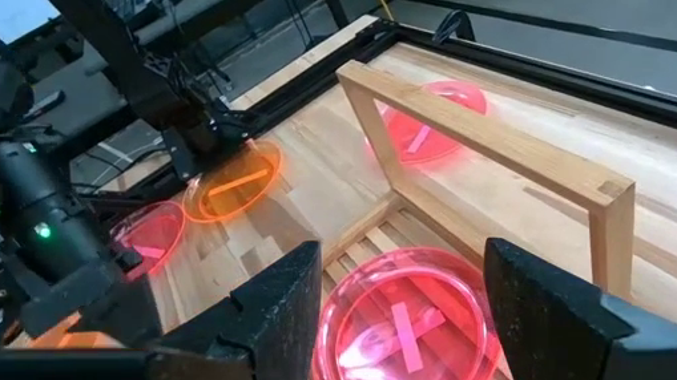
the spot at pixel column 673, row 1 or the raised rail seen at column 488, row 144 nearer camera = raised rail seen at column 488, row 144
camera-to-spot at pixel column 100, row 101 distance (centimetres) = 98.0
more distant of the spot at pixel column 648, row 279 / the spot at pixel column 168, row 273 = spot at pixel column 168, row 273
